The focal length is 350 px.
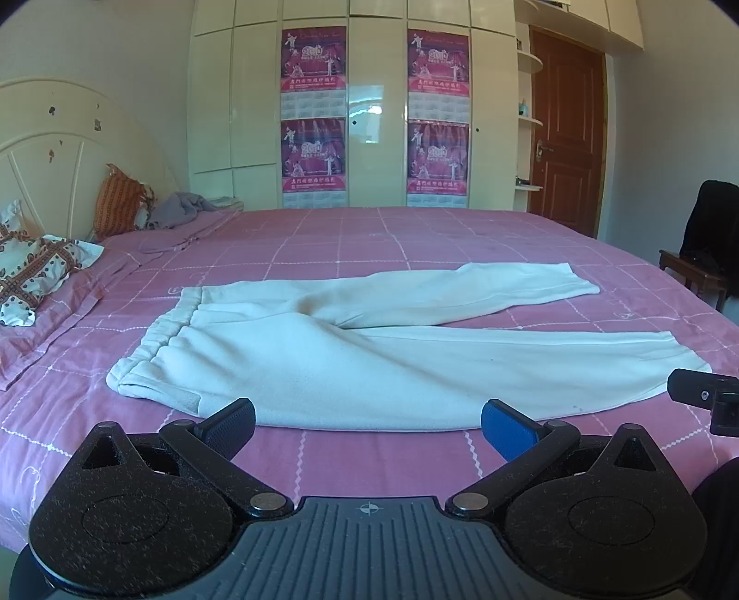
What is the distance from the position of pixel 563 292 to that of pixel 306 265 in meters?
0.469

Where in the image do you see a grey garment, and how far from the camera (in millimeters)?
(180,210), 1209 millimeters

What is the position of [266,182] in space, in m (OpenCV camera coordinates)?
(-0.618, -0.827, 1.938)

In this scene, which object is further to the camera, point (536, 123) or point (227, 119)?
point (536, 123)

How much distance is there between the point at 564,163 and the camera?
240.5 centimetres

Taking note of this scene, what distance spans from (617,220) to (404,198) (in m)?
2.118

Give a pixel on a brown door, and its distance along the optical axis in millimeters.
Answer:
(566,134), 2283 millimeters

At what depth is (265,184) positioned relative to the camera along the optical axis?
76.52 inches

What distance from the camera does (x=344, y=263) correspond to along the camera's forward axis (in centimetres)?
65.3

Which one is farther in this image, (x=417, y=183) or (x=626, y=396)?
(x=417, y=183)

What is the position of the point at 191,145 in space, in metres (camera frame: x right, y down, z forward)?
(-1.109, -1.084, 1.781)

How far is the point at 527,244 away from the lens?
78.9 centimetres

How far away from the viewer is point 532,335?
1.250ft

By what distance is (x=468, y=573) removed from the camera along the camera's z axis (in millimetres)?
43

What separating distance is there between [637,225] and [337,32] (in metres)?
2.745

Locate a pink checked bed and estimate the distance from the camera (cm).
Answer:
[370, 236], 82.5 cm

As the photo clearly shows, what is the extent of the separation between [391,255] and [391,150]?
59.39 inches

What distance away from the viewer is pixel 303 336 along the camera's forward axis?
0.380 metres

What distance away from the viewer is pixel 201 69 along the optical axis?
1.559 meters

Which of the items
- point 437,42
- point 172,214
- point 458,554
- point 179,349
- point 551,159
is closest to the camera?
point 458,554
